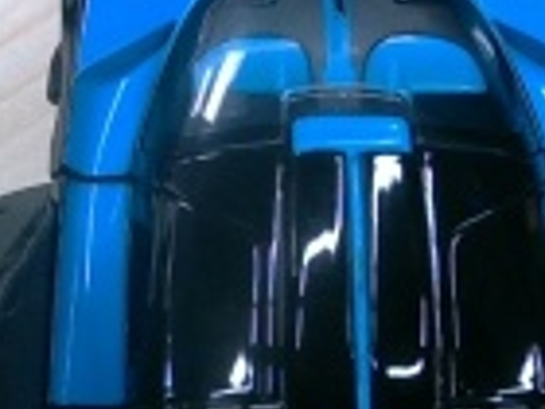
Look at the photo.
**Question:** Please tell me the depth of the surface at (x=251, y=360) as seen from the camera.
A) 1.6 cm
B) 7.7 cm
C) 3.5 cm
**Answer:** B) 7.7 cm

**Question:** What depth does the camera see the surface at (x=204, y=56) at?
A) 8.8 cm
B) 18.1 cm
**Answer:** A) 8.8 cm

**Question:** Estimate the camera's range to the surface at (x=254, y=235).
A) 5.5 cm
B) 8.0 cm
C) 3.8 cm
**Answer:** B) 8.0 cm

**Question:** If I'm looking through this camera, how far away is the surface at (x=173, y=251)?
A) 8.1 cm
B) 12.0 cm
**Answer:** A) 8.1 cm

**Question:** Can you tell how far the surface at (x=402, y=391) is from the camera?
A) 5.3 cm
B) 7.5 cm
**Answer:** B) 7.5 cm

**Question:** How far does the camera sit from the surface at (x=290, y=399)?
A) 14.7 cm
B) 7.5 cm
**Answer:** B) 7.5 cm

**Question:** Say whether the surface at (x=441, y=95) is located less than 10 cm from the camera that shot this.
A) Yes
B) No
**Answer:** A) Yes

